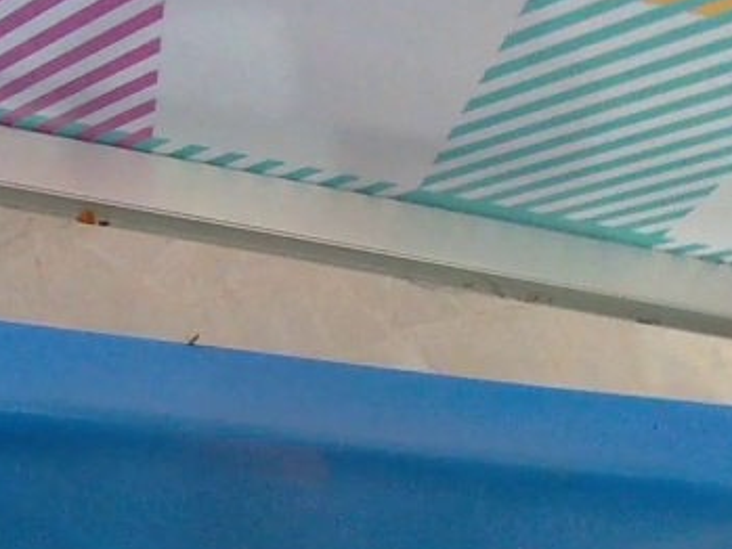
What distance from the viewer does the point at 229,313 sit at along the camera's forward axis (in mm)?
238

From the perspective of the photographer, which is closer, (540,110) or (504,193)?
(540,110)

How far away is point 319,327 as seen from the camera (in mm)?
242

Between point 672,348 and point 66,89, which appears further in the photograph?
point 672,348

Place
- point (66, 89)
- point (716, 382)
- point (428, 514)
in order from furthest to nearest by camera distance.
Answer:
point (716, 382) > point (66, 89) > point (428, 514)

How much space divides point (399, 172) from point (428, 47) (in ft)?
0.178

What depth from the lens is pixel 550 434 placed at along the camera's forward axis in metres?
0.111

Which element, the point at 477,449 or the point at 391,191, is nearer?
the point at 477,449

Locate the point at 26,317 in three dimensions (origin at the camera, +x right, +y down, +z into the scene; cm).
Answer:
(-9.5, 1.2, 22.2)

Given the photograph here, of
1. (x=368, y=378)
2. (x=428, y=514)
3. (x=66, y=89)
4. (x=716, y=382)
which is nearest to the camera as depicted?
(x=368, y=378)

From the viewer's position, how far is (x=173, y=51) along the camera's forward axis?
8.90 inches

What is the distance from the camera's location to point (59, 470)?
112 mm

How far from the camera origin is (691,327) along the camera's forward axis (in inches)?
11.13

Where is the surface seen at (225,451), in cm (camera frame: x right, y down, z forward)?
(-1.8, 2.3, 10.5)

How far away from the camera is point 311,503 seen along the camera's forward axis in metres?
0.129

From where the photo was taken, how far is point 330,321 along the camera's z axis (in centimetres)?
24.4

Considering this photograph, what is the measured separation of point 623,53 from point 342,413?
6.20 inches

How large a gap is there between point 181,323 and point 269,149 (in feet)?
0.211

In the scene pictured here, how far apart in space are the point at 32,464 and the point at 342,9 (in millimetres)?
145

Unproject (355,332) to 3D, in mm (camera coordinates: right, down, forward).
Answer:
(-4, 17, 244)

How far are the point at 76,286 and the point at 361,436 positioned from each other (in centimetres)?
15.3

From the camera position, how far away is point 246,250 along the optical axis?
25.9 cm
